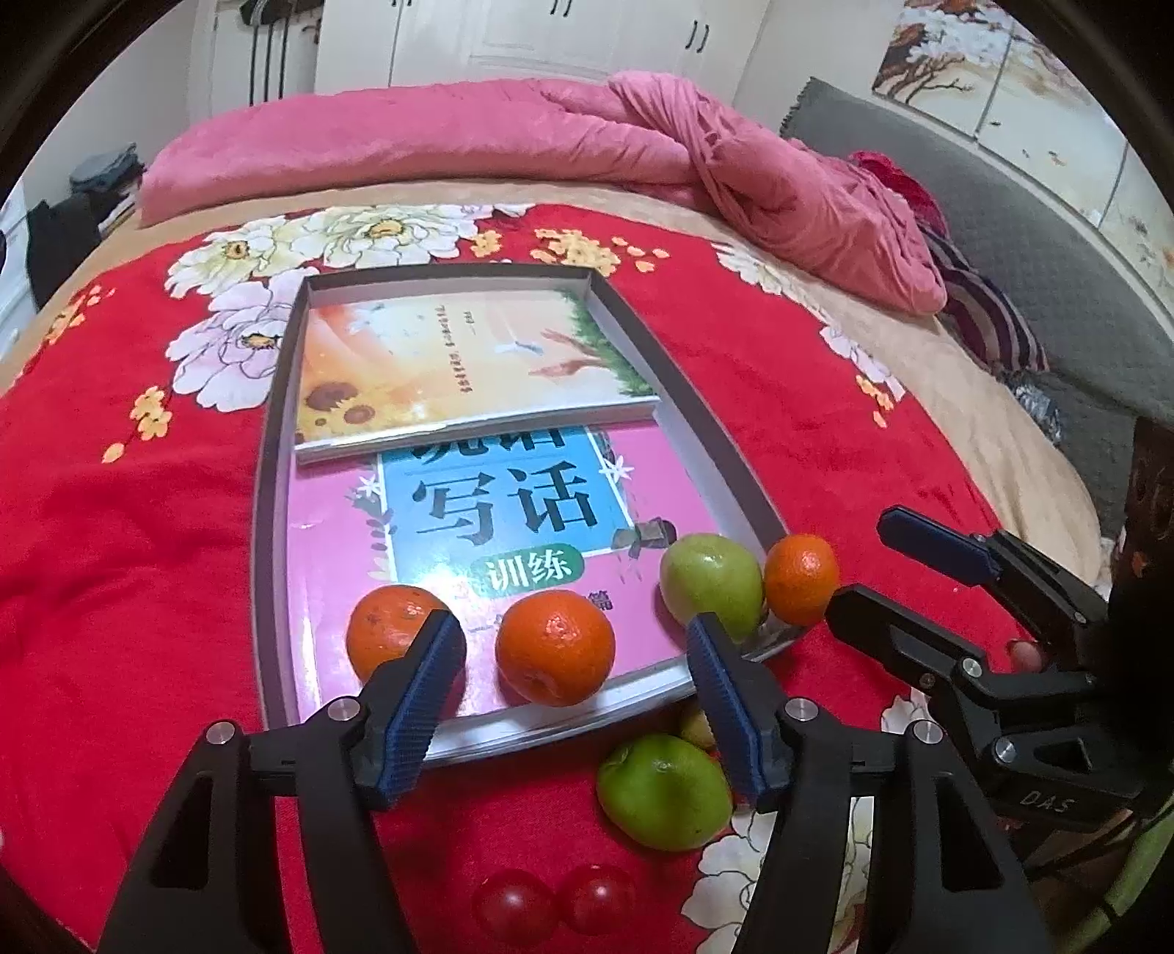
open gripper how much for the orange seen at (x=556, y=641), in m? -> 0.039 m
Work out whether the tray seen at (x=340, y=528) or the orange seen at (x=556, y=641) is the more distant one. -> the tray
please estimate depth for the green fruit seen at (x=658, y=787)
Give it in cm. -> 13.0 cm
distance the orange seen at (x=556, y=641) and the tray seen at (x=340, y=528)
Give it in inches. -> 4.4 in
